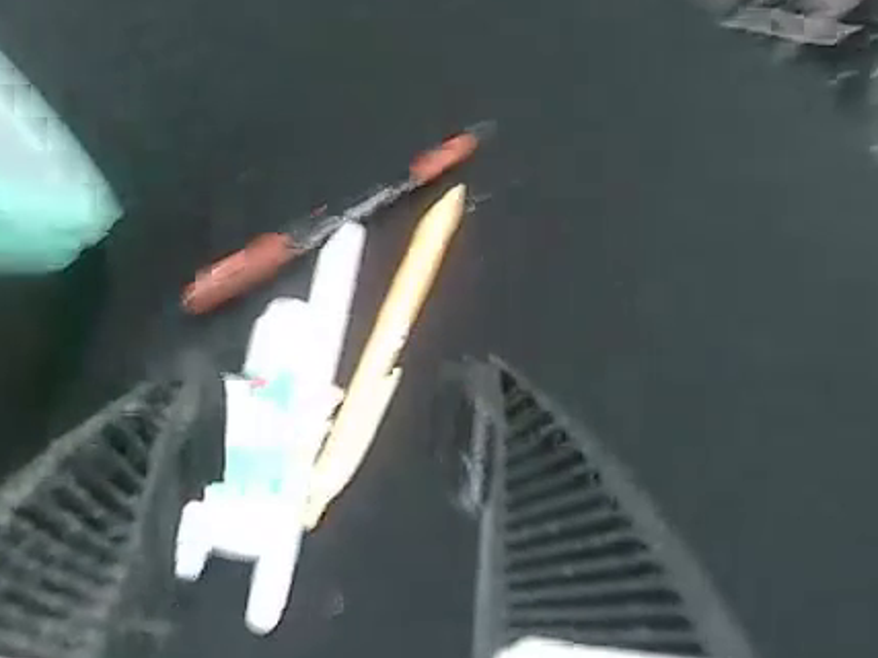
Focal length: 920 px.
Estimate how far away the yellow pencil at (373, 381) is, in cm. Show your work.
Physical size: about 14.6 cm
Edges: (314, 525), (454, 187)
Size in the image = sqrt((454 - 314)^2 + (525 - 187)^2) = 366 px
Depth = focal length * physical size / size in the image = 920 * 14.6 / 366 = 36.7 cm
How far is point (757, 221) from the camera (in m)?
0.422
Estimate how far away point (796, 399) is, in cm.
39.9
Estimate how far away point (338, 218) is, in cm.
36.3
